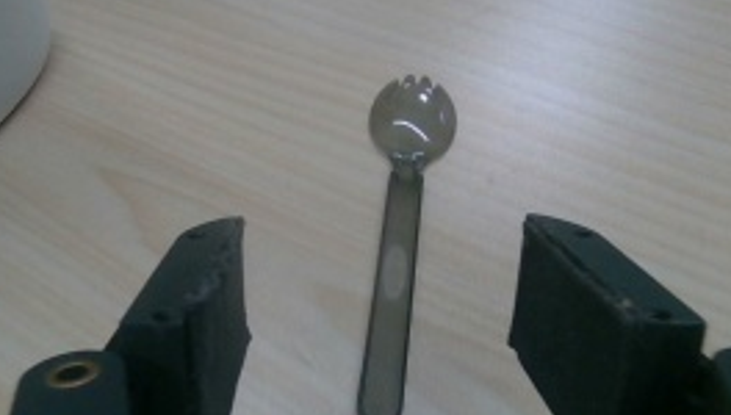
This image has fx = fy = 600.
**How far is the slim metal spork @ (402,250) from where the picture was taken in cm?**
Approx. 18.1 cm

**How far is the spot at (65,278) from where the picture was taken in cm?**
Approx. 16.9 cm

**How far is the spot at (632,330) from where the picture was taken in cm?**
Approx. 7.2 cm

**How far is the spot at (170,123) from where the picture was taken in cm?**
Approx. 21.1 cm

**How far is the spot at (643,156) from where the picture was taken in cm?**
Approx. 21.7 cm

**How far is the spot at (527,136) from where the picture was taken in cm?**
Approx. 21.8 cm

